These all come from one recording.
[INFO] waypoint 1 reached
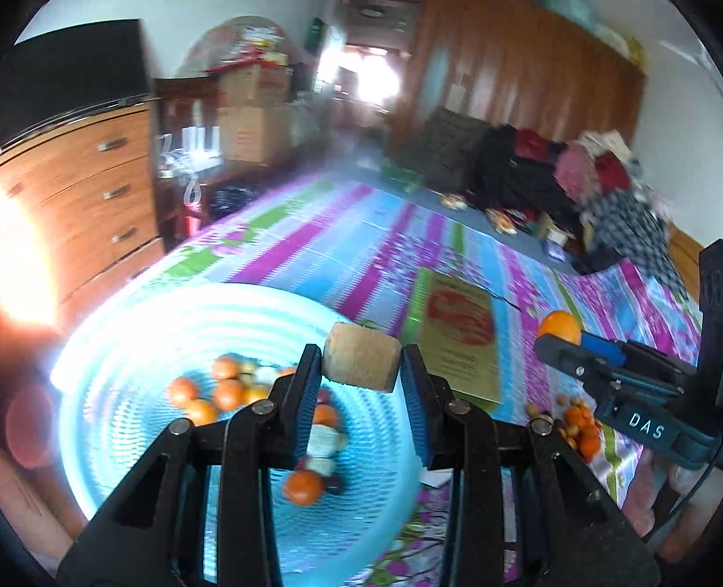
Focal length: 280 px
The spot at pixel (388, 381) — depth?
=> 0.113 m
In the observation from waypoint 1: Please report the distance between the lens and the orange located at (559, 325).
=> 0.142 m
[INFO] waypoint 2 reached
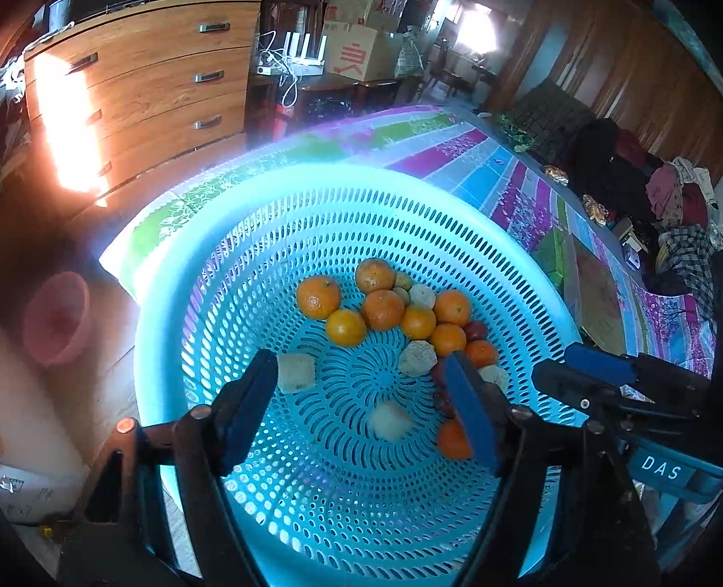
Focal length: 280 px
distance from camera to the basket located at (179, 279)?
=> 0.120 m
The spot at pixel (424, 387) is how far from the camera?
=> 0.250 m
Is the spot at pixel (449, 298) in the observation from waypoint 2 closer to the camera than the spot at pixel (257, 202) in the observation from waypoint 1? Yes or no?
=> yes
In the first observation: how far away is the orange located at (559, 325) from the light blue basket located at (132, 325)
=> 0.386 m
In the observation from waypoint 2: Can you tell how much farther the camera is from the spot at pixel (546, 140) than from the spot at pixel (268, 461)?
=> 1.185 m
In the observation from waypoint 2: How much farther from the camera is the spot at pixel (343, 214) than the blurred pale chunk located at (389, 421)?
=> 0.046 m
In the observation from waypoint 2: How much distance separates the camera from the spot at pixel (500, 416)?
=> 0.072 m
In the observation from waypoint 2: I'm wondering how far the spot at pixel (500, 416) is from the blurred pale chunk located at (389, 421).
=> 0.154 m
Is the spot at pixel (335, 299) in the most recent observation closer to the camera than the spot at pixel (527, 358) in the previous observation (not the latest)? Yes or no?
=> yes
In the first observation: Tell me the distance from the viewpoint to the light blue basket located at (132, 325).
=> 0.231 m
